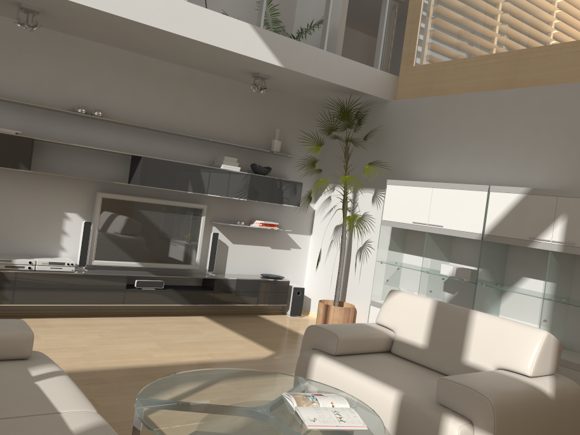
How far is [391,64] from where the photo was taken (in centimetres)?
1155

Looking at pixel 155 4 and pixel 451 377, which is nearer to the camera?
pixel 451 377

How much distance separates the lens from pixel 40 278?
16.9 feet

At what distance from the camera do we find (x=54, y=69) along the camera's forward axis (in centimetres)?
531

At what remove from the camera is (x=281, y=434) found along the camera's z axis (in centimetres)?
247

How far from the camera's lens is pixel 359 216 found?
6.04 m

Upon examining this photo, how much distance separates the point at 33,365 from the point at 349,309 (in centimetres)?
405

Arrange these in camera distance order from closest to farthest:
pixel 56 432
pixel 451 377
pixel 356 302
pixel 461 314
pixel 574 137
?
1. pixel 56 432
2. pixel 451 377
3. pixel 461 314
4. pixel 574 137
5. pixel 356 302

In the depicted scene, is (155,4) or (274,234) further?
(274,234)

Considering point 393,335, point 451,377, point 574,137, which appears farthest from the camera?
point 574,137

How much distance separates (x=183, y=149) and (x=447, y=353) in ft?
12.3

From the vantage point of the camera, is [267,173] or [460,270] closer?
[460,270]

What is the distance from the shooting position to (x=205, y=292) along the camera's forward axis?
616 centimetres

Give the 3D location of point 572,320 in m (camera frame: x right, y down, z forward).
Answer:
(2.28, 0.83, 4.53)

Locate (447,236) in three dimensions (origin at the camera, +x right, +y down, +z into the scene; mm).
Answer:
(1533, 185, 5478)

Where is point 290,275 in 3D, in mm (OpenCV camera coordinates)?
(8, 737, 7196)

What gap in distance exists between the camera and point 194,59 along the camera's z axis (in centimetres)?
567

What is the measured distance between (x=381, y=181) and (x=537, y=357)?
345 cm

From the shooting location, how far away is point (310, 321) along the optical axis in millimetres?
6778

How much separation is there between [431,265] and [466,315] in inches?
70.5

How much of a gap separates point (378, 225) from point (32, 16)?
3.99 m

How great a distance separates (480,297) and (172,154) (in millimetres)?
3456

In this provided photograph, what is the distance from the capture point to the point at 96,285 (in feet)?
17.9
